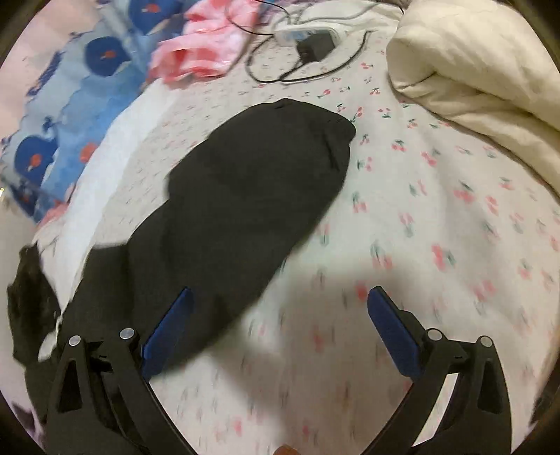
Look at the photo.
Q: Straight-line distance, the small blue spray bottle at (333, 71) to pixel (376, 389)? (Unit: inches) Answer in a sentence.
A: This photo doesn't show any small blue spray bottle.
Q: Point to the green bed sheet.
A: I'd need a view that shows the green bed sheet, and this one doesn't.
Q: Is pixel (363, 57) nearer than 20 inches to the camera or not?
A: yes
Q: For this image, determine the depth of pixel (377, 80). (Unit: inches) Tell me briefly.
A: Roughly 6.5 inches.
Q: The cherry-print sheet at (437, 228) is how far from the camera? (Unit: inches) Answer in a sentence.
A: It's about 4.2 inches away.
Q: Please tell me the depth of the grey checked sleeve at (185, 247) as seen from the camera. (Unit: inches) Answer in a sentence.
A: I don't see a grey checked sleeve.
